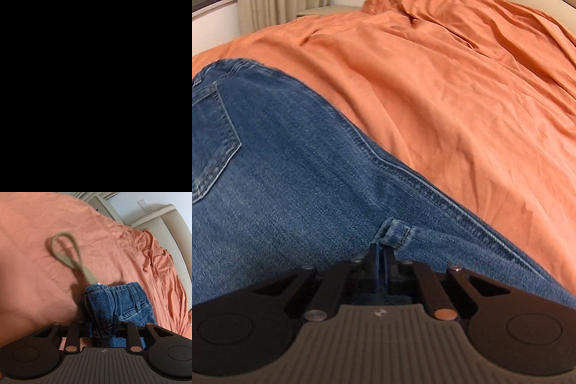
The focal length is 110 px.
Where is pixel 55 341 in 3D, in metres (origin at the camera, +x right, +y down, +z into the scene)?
(-0.031, 0.040, 0.073)

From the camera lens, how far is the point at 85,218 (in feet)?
0.669

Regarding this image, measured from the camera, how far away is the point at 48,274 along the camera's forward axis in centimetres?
10.8

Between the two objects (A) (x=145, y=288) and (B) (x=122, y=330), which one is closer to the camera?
(B) (x=122, y=330)

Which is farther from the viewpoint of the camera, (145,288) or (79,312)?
(145,288)

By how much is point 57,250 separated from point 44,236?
0.085ft

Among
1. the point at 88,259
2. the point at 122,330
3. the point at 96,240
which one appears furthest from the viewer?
the point at 96,240

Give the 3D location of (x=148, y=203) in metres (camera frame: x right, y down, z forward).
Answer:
(0.575, -0.979, 0.865)

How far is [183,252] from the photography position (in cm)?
82.3

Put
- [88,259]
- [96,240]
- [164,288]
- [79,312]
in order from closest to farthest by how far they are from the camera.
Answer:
[79,312] < [88,259] < [96,240] < [164,288]

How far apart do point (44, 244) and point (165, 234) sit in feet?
3.780

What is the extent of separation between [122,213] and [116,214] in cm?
11.5

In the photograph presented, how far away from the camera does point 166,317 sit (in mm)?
567

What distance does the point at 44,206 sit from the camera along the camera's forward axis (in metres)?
0.122

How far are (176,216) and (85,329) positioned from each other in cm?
130.6

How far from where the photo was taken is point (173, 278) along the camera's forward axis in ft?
2.325

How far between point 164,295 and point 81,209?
2.397 ft

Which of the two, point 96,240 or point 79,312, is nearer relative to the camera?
point 79,312

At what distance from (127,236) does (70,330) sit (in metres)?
0.568

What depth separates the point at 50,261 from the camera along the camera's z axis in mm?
115

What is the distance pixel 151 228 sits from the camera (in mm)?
875

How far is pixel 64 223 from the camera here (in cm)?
15.0

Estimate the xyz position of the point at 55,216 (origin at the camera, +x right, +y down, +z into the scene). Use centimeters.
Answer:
(-6.5, -11.3, 13.8)
